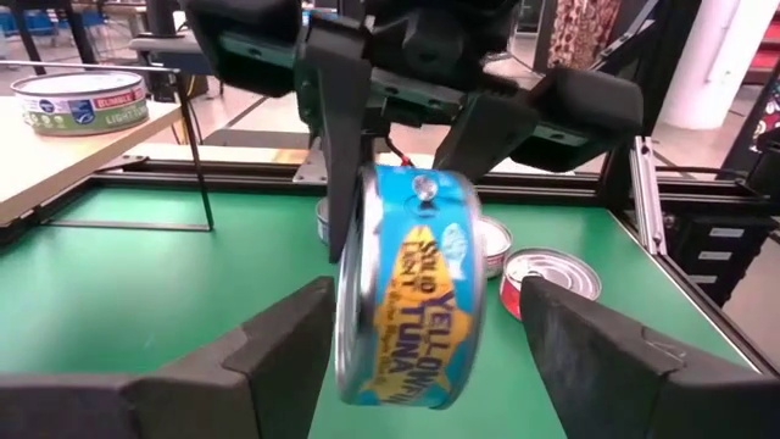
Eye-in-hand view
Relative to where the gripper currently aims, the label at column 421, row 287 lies 0.3 centimetres left and 0.4 centimetres up.
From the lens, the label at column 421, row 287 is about 10.4 centimetres away.
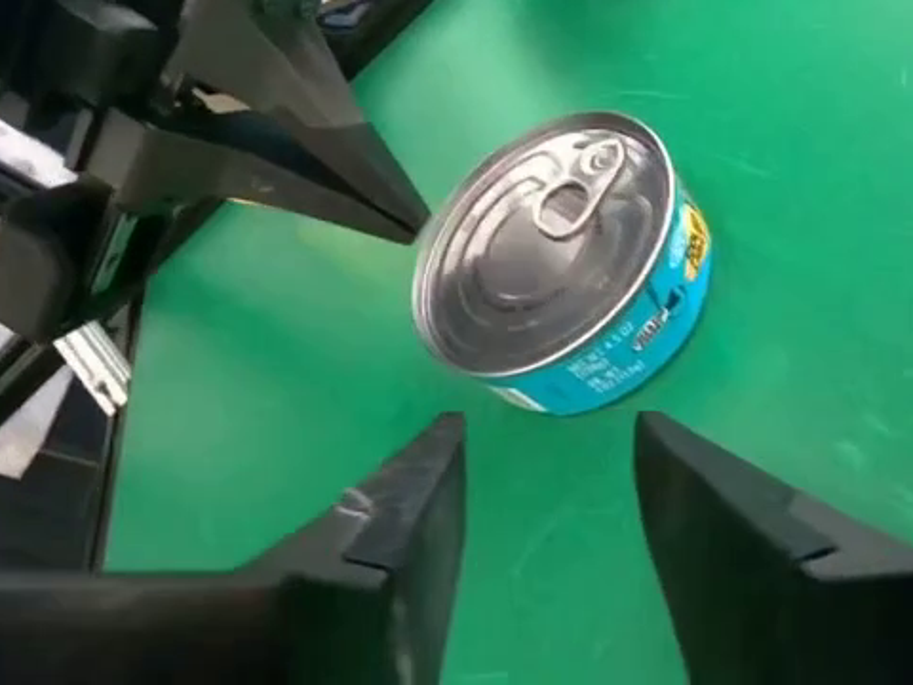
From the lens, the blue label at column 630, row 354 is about 15.5 centimetres away.
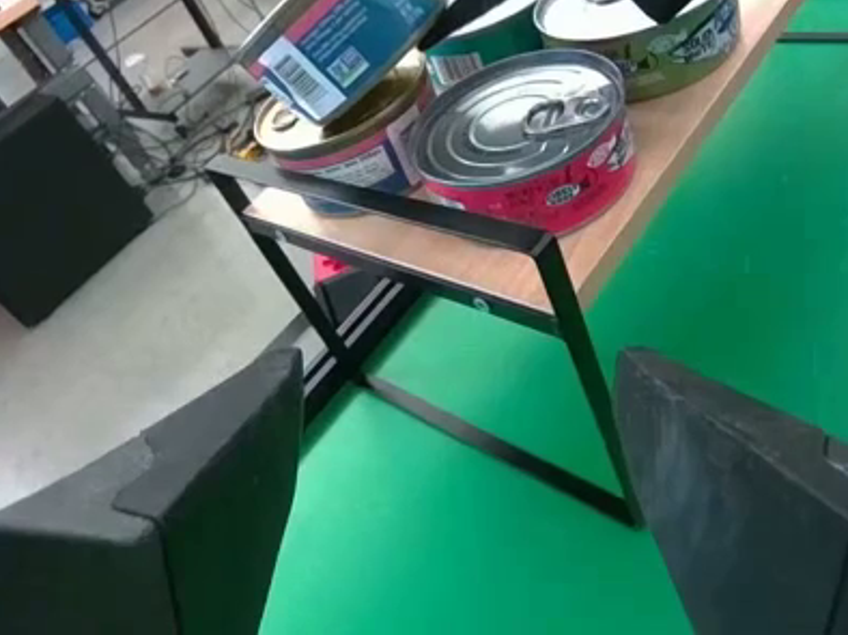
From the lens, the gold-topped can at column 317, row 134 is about 29.6 centimetres away.
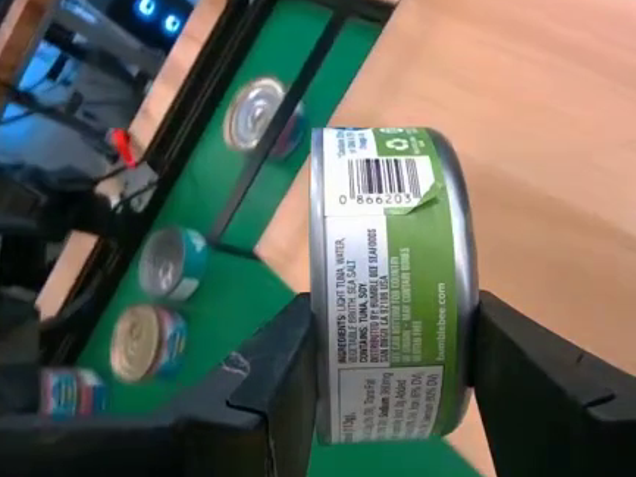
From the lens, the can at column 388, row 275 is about 9.4 centimetres away.
